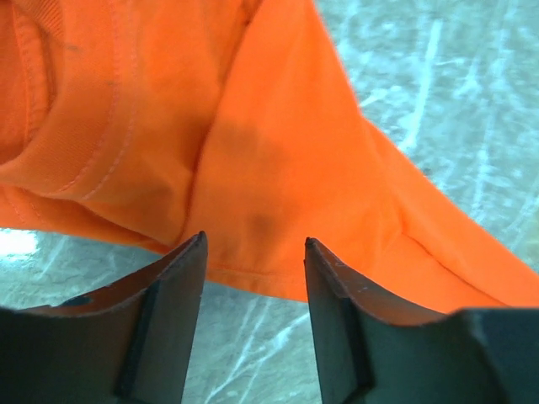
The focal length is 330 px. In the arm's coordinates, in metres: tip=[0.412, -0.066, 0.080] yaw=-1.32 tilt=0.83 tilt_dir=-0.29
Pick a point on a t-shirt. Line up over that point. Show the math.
T-shirt: at (253, 151)
Going straight down, the gripper lands at: (225, 225)
Gap right in the picture ≈ 0.017 m
Gap up in the picture ≈ 0.040 m
Picture right, in the arm's axes = (cos(yaw), sin(yaw)) = (cos(-1.32), sin(-1.32)) = (0.248, -0.969)
Picture up, in the arm's axes = (-sin(yaw), cos(yaw)) = (0.969, 0.248)
Move = gap right × picture right + gap up × picture up = 0.017 × (0.248, -0.969) + 0.040 × (0.969, 0.248) = (0.043, -0.007) m
New position = tip + move = (0.412, -0.066) + (0.043, -0.007) = (0.455, -0.073) m
Distance to move = √(0.043² + (-0.007)²) = 0.044 m
Already lined up (within 0.02 m)? 0.044 ≥ 0.02, so no
